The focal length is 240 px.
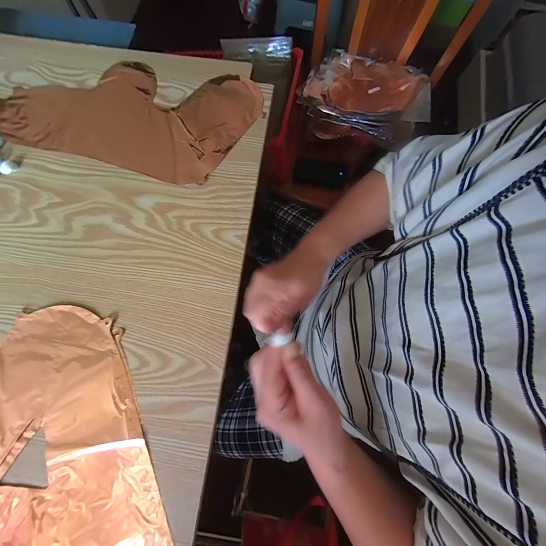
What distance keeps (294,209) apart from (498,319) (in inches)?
19.10

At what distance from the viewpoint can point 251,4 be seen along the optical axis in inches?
60.72

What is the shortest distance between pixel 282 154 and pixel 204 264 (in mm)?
556

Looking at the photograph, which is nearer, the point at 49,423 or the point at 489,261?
the point at 489,261

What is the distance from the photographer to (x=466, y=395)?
0.18 metres

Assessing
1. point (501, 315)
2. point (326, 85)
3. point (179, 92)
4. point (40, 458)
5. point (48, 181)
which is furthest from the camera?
point (326, 85)

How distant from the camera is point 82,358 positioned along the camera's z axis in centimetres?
30.1

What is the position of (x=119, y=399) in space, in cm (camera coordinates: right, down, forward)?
(-18.6, 15.4, 29.0)

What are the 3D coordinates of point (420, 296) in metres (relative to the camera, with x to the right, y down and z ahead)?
(0.150, 0.024, 0.243)

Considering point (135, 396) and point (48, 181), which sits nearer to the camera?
point (135, 396)

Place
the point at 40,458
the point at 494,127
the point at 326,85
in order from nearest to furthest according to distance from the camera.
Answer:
the point at 494,127 < the point at 40,458 < the point at 326,85

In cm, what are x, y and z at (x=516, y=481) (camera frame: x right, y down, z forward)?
(15.6, 13.3, 15.3)

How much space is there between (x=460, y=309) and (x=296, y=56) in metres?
0.82

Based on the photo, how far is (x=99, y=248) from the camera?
13.24 inches

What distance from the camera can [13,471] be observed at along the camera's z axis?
274 mm

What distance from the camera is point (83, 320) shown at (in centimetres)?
31.2

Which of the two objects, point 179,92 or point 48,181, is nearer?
point 48,181

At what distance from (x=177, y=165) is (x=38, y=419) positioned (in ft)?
1.23

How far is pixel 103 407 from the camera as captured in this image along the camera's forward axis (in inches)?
11.29

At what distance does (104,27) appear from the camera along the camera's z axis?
466 millimetres

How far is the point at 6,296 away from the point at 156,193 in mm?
240

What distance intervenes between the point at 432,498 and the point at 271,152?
2.533 ft

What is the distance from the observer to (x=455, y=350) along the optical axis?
210 millimetres
